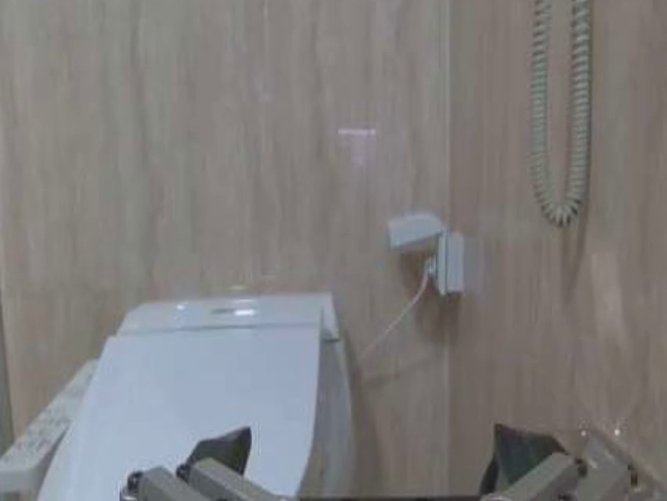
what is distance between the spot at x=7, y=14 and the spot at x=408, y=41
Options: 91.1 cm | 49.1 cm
91.1 cm
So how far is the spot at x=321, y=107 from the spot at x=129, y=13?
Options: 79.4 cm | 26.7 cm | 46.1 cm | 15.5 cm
46.1 cm
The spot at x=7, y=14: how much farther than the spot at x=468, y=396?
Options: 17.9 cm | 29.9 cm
17.9 cm
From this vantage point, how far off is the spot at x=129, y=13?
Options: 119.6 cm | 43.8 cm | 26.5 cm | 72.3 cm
119.6 cm
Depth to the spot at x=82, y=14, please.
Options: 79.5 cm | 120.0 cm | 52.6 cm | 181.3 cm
120.0 cm
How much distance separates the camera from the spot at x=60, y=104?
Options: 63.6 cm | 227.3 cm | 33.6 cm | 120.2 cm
120.2 cm
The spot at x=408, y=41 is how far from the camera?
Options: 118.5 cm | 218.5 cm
118.5 cm
